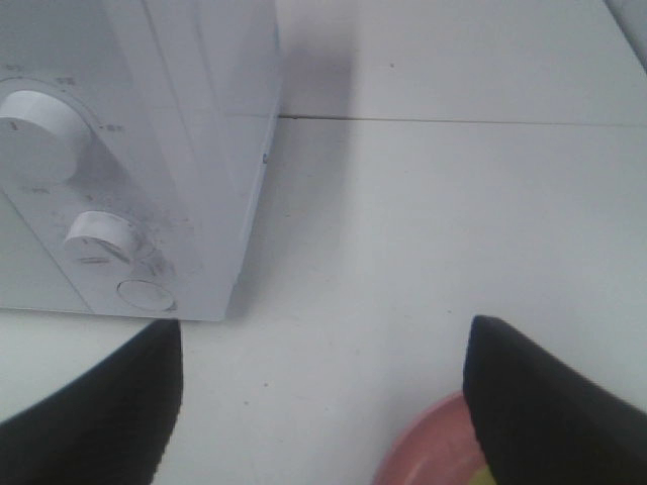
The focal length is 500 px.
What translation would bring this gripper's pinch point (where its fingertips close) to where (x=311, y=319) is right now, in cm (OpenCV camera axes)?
(-0.8, 3.8, 24.3)

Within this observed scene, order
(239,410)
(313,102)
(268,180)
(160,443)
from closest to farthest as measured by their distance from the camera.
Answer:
(160,443), (239,410), (268,180), (313,102)

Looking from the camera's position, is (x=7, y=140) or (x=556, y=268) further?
(x=556, y=268)

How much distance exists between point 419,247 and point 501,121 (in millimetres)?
190

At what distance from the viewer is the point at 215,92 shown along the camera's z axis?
11.82 inches

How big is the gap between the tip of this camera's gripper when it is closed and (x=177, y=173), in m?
0.155

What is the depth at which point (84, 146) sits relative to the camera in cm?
21.9

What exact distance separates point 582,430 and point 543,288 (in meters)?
0.329

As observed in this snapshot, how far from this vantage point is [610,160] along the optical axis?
1.546 feet

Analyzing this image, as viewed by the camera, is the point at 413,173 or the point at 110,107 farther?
the point at 413,173

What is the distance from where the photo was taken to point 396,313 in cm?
36.5

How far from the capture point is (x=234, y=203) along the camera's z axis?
34.7 centimetres

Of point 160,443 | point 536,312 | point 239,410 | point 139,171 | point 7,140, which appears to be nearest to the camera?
point 160,443

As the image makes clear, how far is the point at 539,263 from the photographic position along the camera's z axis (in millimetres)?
393

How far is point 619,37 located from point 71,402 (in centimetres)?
70.9

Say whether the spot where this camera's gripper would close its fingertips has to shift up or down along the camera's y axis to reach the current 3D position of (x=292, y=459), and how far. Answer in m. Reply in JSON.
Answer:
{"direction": "down", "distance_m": 0.108}

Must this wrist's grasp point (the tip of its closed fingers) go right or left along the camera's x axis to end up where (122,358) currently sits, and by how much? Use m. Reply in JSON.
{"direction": "left", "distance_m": 0.038}

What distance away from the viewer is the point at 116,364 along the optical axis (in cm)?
9.3

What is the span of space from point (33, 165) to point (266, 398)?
19.5cm

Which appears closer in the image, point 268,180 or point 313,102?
point 268,180

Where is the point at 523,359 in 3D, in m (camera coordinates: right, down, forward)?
(0.037, 0.025, 0.095)

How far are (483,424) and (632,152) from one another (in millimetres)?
461

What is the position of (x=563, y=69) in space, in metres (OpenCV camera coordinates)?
(0.269, -0.173, 0.570)

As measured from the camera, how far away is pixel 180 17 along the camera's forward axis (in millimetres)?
242

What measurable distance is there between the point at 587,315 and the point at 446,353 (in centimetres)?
10.8

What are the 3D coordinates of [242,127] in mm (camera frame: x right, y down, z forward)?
(-58, -69, 363)

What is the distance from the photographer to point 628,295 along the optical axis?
0.371 meters
